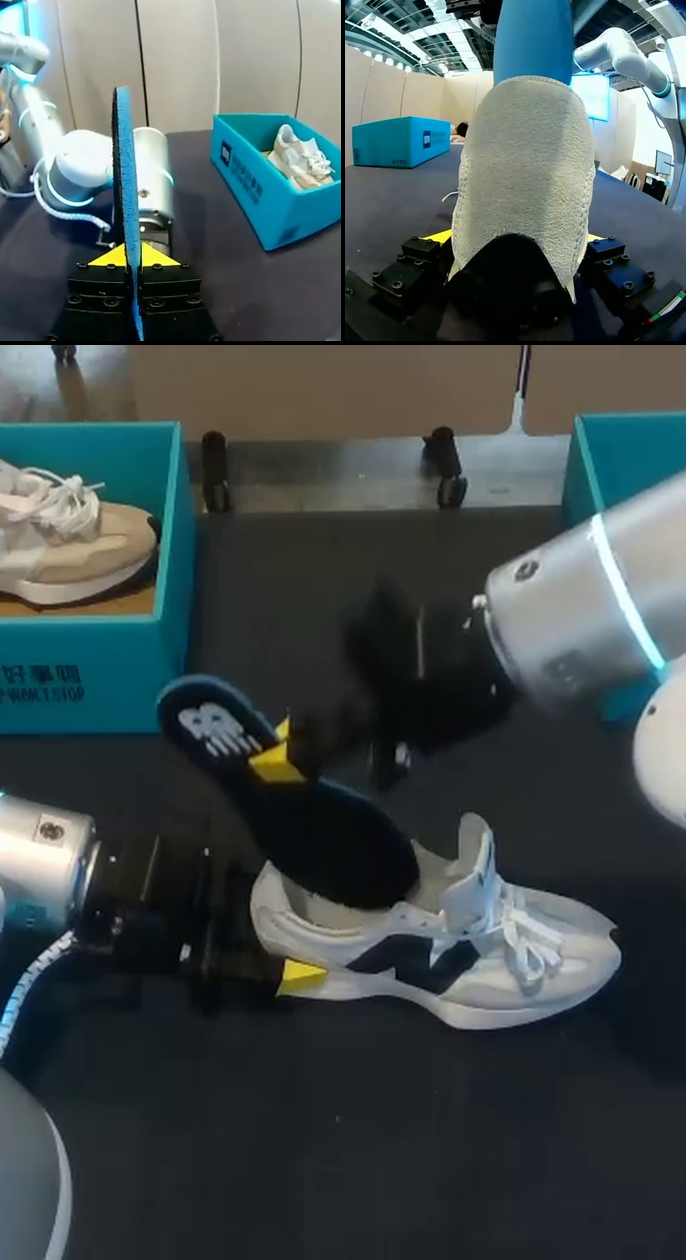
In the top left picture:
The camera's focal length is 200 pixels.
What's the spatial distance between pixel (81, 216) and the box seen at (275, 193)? 336 millimeters
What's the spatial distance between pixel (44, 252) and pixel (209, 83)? 1737 millimeters
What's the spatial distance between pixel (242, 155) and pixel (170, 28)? 1324 millimeters
